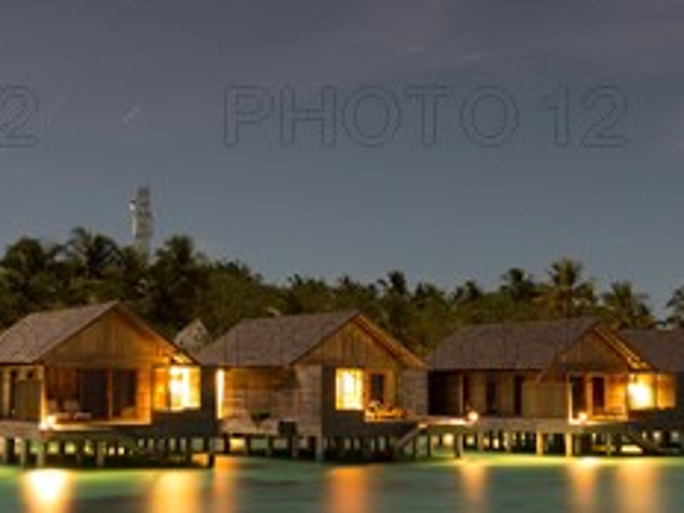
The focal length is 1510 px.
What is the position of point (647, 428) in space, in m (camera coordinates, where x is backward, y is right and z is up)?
(-61.70, 12.58, -7.16)

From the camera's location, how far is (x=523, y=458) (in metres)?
60.5

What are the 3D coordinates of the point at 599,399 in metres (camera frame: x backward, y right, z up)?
(-63.18, 10.86, -6.06)

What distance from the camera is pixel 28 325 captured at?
200 feet

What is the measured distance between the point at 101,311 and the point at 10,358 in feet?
15.2

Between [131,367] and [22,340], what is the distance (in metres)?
5.53

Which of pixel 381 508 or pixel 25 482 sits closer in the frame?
pixel 381 508

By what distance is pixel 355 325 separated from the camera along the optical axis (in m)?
62.1

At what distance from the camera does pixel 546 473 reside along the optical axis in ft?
169

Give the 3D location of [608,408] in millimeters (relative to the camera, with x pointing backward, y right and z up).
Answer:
(-63242, 11252, -6446)

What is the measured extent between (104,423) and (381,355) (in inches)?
536

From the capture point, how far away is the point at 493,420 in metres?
62.1

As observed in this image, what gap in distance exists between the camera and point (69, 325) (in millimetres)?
55100

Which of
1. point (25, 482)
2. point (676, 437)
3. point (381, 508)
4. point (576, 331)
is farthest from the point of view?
point (676, 437)

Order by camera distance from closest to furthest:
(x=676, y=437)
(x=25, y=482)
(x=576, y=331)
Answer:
(x=25, y=482) < (x=576, y=331) < (x=676, y=437)

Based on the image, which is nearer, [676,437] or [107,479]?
[107,479]

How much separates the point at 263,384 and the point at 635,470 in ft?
56.8

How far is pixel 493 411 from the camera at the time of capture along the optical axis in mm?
63733

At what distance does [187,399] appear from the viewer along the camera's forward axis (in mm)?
58243

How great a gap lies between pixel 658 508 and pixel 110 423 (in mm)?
22366

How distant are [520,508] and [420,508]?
101 inches

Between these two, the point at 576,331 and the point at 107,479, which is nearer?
the point at 107,479

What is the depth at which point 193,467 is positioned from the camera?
5505 centimetres
